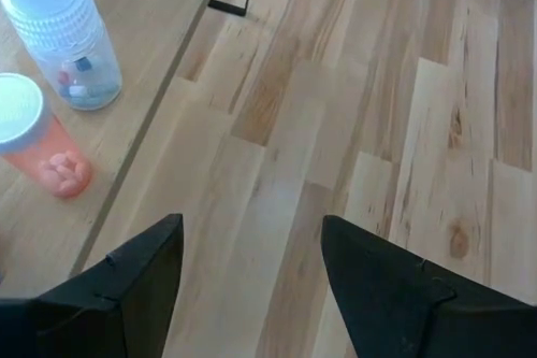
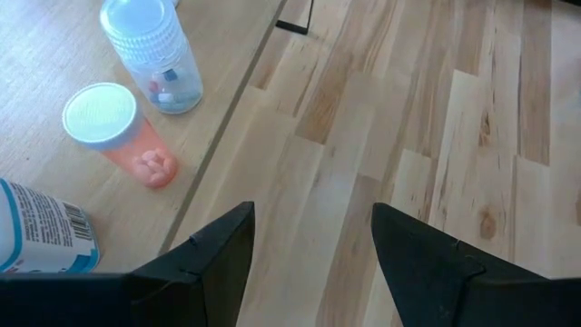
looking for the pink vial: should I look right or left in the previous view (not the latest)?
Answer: Left
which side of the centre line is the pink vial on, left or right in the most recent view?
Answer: Left
